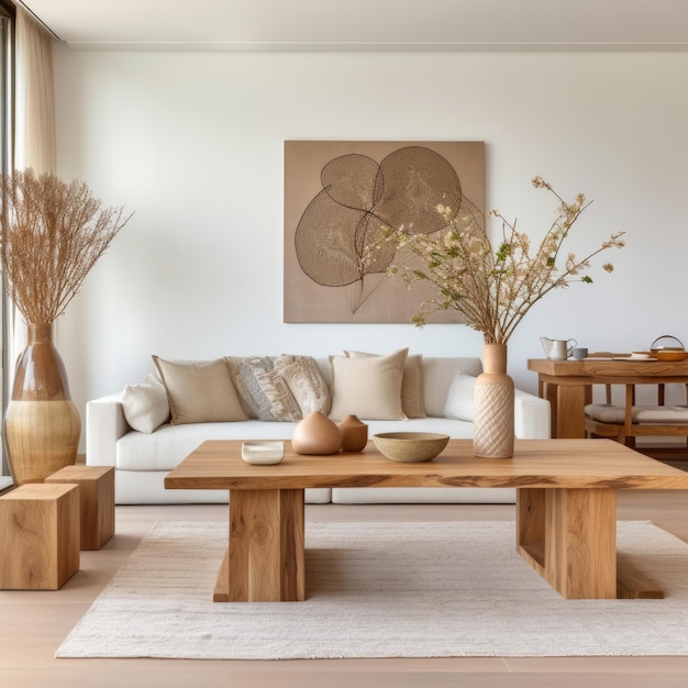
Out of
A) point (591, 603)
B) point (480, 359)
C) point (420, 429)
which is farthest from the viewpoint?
point (480, 359)

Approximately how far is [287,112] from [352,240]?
3.20 feet

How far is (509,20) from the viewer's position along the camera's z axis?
5.04 meters

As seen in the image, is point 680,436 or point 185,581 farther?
point 680,436

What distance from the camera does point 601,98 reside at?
221 inches

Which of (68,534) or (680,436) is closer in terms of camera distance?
(68,534)

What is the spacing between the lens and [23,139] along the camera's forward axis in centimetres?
509

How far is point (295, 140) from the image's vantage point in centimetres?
555

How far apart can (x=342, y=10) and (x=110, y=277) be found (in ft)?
7.50

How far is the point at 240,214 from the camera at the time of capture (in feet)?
18.2

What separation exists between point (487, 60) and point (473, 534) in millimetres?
3385

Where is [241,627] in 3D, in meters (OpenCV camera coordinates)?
(-0.32, 0.87, 2.53)

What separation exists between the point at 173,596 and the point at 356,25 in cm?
369

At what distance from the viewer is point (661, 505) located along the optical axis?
14.5ft

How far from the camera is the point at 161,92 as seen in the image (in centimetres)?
555

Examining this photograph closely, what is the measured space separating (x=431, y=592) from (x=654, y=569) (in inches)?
36.6

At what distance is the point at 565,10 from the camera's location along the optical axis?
4887mm

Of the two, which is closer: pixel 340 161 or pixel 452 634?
pixel 452 634

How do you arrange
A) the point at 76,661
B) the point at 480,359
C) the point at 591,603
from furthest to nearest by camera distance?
1. the point at 480,359
2. the point at 591,603
3. the point at 76,661

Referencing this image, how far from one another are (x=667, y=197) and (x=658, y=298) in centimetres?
69

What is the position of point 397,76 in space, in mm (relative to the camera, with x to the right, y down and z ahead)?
(361, -1813, 5566)

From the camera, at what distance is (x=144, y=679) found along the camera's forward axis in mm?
2154

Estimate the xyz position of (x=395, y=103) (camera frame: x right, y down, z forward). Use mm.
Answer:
(346, -1628, 5570)
